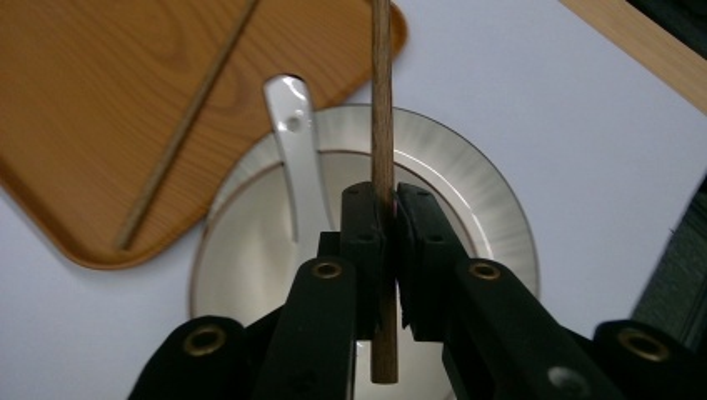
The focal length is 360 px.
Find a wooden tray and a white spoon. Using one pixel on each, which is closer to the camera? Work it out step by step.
Wooden tray: pixel (75, 100), depth ≈ 22.0 cm
White spoon: pixel (294, 150), depth ≈ 14.7 cm
Compare the depths: 14.7 < 22.0
Closer: white spoon
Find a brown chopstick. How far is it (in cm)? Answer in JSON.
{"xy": [382, 92], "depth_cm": 11.4}
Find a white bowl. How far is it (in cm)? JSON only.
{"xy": [467, 179], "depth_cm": 22.2}
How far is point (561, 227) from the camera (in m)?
0.245
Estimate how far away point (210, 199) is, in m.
0.213
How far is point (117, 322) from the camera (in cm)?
18.9
